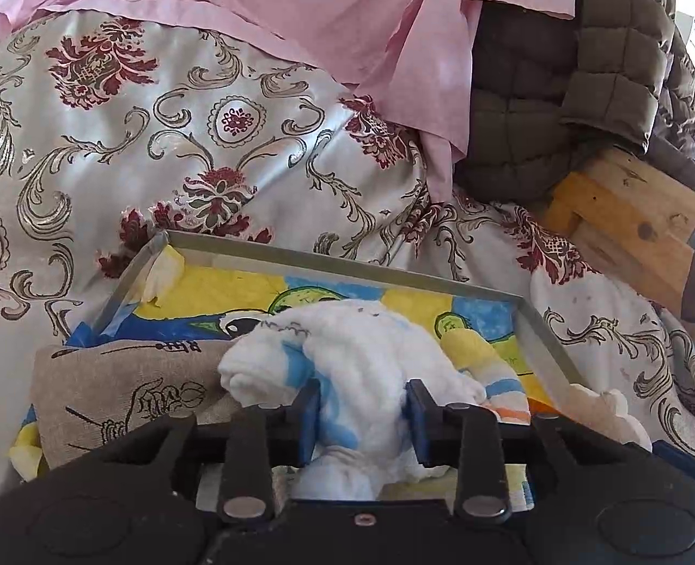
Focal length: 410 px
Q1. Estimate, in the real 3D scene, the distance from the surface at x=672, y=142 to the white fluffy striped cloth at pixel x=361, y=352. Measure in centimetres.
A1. 74.9 centimeters

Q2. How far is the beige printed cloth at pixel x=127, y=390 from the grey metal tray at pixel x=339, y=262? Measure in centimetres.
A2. 23.8 centimeters

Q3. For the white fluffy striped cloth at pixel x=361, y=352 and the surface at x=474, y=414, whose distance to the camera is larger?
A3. The white fluffy striped cloth at pixel x=361, y=352

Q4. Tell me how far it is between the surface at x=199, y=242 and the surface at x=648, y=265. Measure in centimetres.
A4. 51.5 centimeters

